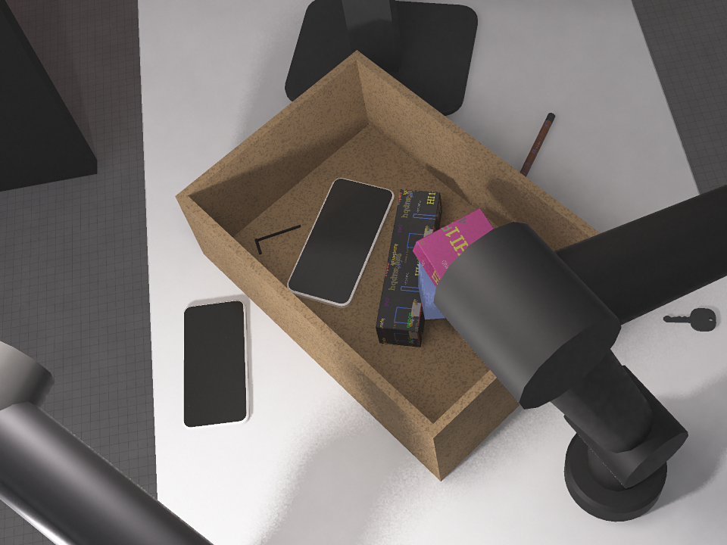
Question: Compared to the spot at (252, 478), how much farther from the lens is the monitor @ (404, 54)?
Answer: 233 mm

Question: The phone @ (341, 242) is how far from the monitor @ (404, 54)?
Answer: 275 mm

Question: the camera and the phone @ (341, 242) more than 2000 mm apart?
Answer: no

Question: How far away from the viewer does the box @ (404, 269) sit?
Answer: 1137 mm

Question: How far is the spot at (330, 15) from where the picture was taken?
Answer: 1368 mm

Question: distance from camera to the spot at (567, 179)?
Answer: 1217 mm

